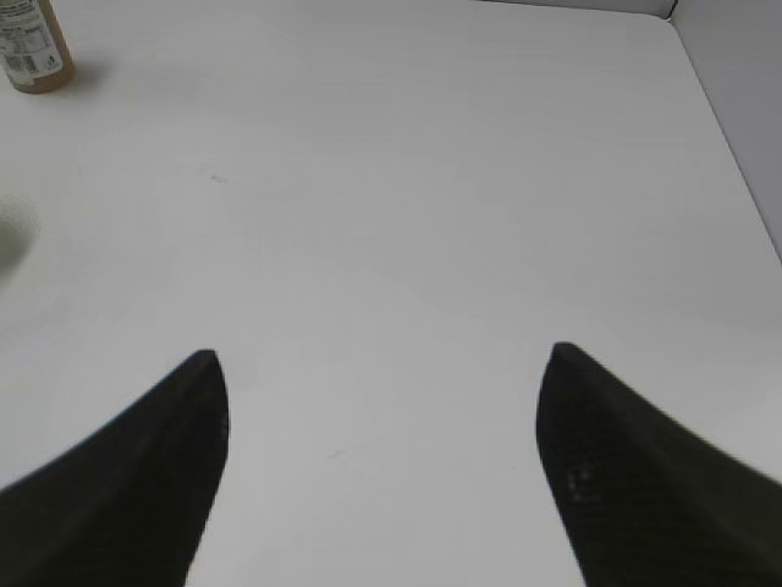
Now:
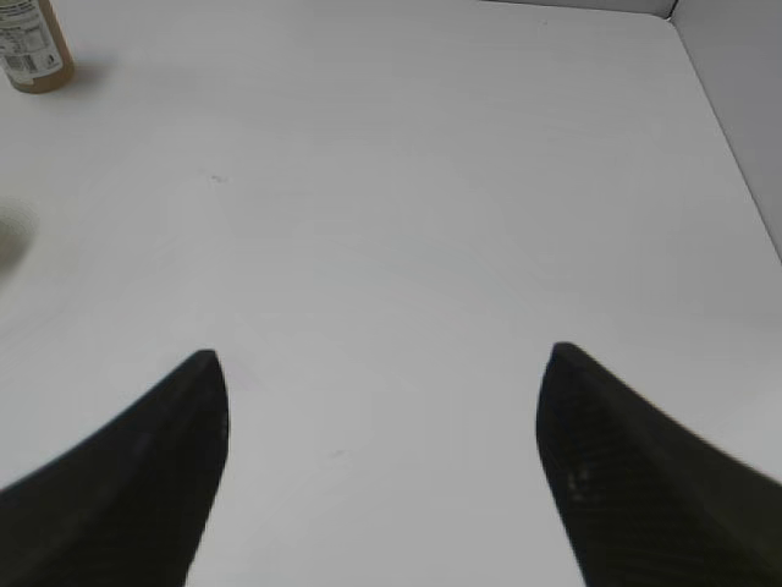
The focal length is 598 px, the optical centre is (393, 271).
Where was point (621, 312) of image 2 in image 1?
[620, 313]
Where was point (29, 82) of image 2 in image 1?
[30, 83]
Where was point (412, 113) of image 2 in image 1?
[411, 113]
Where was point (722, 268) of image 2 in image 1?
[721, 269]
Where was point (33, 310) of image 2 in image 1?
[33, 310]
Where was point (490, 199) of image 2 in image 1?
[489, 200]
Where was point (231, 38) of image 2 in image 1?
[231, 38]
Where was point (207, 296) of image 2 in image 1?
[206, 296]
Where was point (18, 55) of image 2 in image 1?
[19, 56]
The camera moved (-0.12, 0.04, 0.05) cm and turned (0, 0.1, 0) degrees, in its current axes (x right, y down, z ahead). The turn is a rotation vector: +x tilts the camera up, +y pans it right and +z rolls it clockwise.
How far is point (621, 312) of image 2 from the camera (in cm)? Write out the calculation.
In image 1: (620, 313)
Lens distortion: small
Corrected for the turn = (620, 313) rotated by (0, -0.1, 0) degrees = (619, 313)
Parallax in x = 619 - 621 = -2 px, too small to triangulate
Depth by eye ≈ 38.6 cm
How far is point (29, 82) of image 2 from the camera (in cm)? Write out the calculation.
In image 1: (30, 83)
Lens distortion: small
Corrected for the turn = (30, 83) rotated by (0, -0.1, 0) degrees = (29, 83)
Parallax in y = 83 - 82 = 1 px, too small to triangulate
Depth by eye ≈ 47.2 cm
